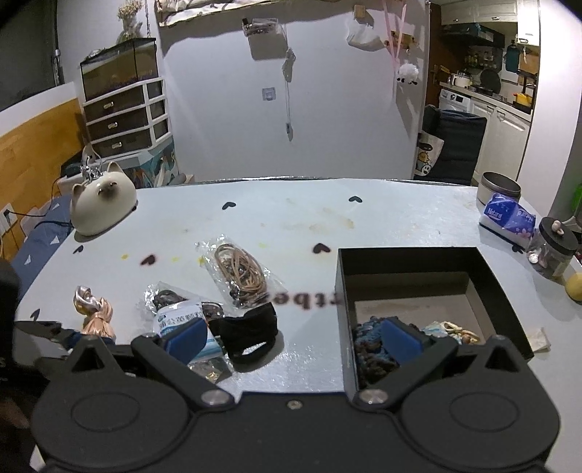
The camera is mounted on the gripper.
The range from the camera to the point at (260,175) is 1.236 m.
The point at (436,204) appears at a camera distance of 0.527 m.
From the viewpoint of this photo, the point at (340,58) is 0.879 m away.
